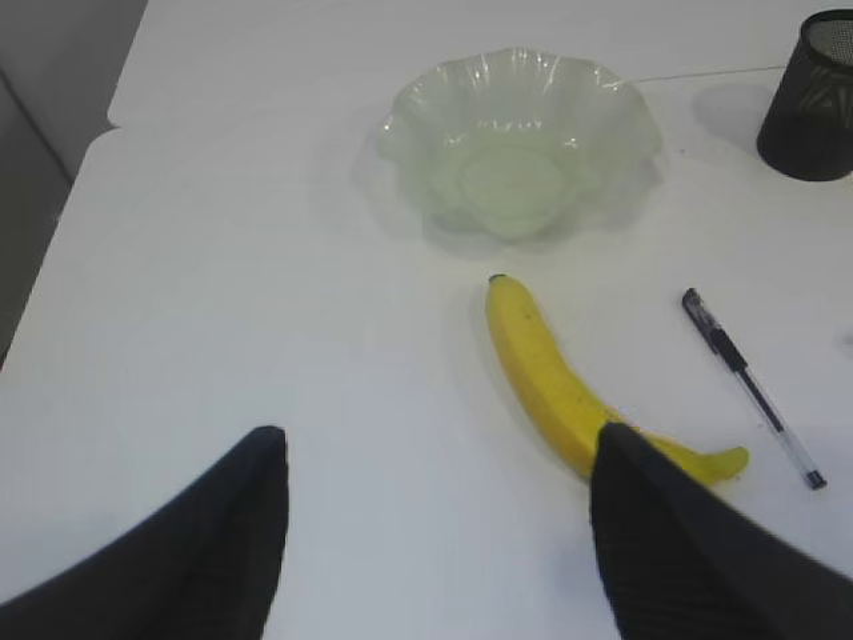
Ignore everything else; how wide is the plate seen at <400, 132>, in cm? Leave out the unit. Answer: 20.6
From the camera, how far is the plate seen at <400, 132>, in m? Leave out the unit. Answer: 0.551
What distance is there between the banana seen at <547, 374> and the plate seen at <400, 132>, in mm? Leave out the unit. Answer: 258
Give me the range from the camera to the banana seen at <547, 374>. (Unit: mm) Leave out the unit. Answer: 397
